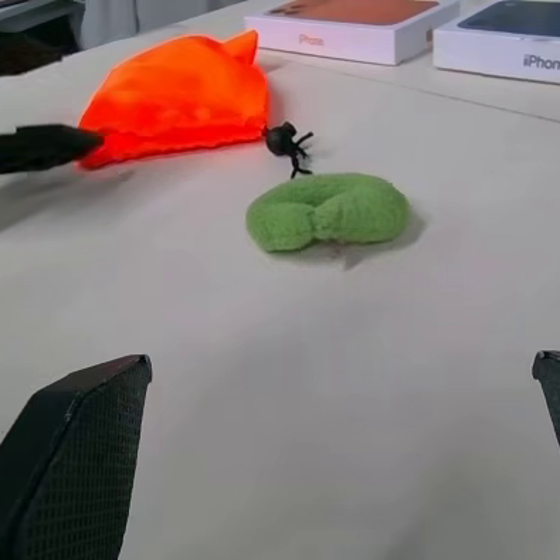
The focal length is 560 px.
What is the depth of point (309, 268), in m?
0.24
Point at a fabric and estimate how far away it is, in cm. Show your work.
Pixel: (193, 92)
Opposite edges: (86, 111), (265, 81)
Size in the image = sqrt((265 - 86)^2 + (111 - 81)^2) = 181 px
Physical size: about 12.2 cm
Depth = focal length * physical size / size in the image = 560 * 12.2 / 181 = 37.7 cm
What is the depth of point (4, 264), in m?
0.28
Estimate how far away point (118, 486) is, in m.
0.08
